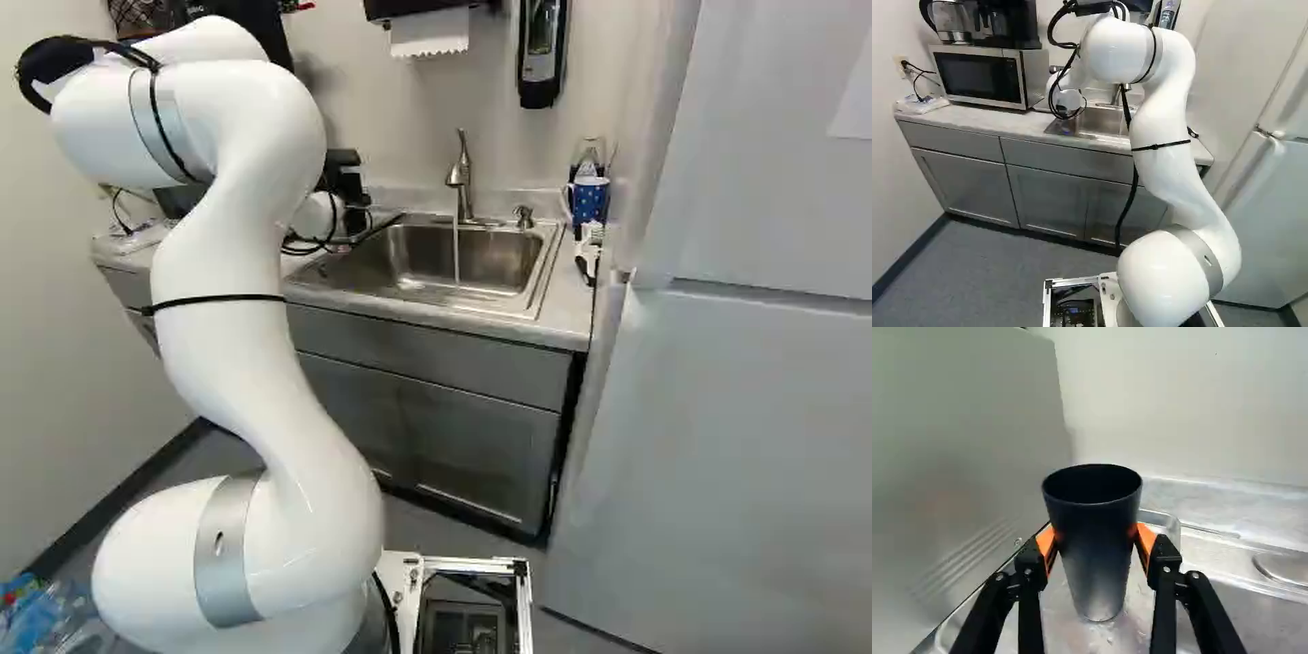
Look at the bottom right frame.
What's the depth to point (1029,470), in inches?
~10.0 inches.
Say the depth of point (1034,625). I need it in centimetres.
~8.7 centimetres.
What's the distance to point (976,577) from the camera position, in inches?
~8.2 inches.
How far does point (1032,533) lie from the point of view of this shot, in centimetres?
~28.6 centimetres.
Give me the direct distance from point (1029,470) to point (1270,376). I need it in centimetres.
~38.3 centimetres.
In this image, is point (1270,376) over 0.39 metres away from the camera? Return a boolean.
False
